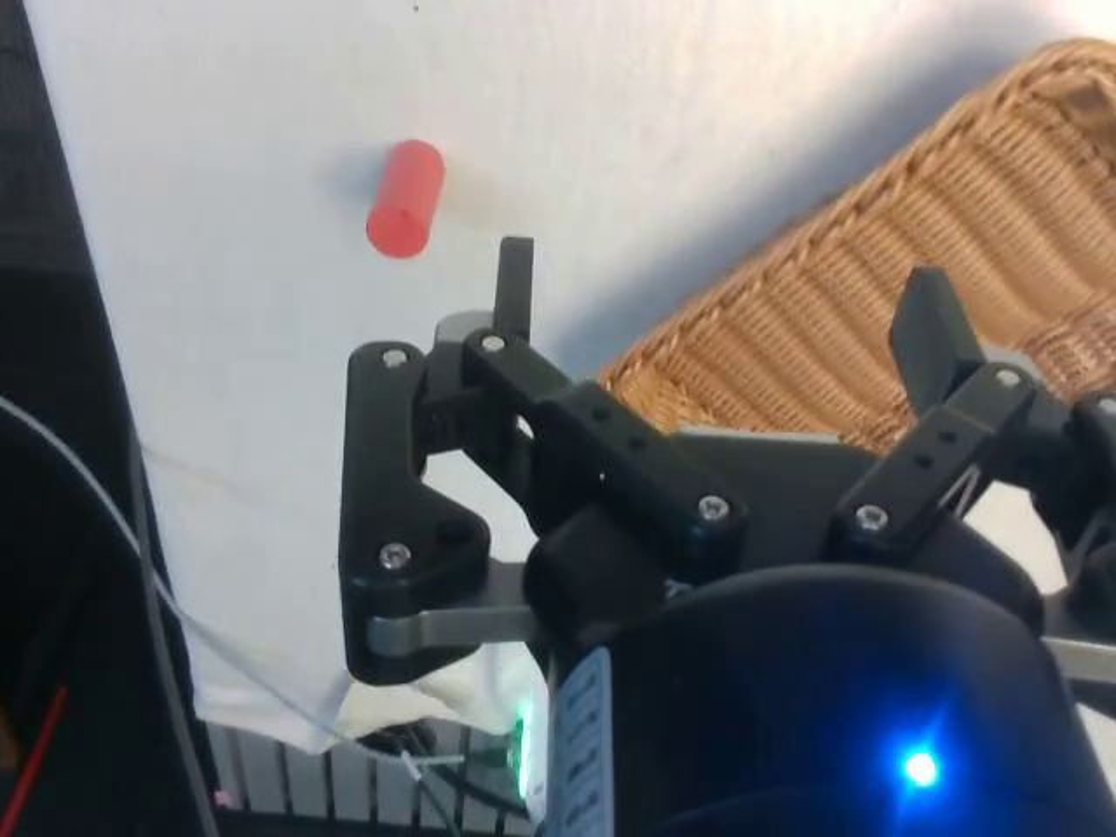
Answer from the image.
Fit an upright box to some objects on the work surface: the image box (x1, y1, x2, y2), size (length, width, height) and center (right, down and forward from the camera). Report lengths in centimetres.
red cylinder: [366, 140, 445, 258], [2.8, 2.7, 6.5], [-7.1, -10.9, 51.2] cm

